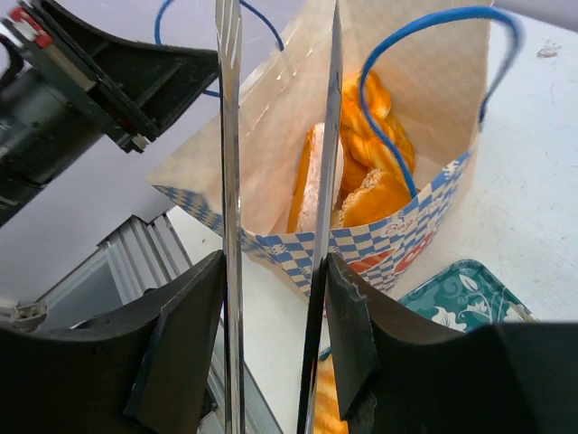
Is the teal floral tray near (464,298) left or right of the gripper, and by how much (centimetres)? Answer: 21.7 centimeters to the right
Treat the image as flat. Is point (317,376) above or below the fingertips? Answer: below
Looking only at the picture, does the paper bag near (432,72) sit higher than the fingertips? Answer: yes
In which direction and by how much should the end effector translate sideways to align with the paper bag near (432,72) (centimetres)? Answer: 15.3 centimeters to the right
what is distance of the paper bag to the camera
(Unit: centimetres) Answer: 36.4 centimeters
